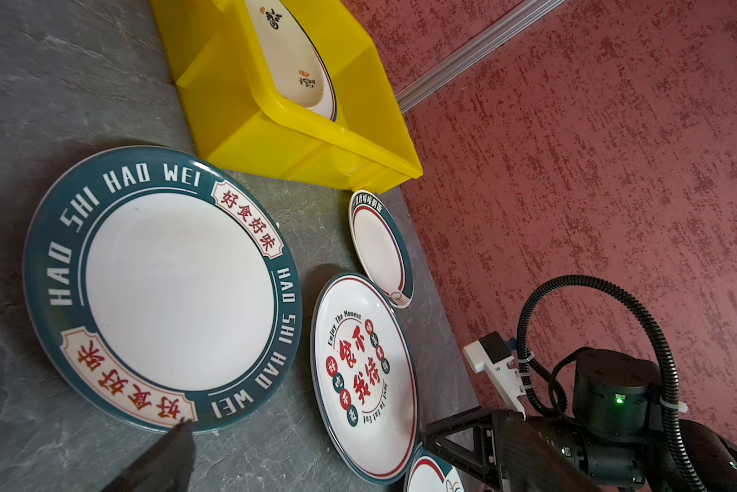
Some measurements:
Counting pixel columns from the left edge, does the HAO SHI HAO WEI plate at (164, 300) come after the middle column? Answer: no
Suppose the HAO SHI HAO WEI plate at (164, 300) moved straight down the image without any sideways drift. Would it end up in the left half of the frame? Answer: yes
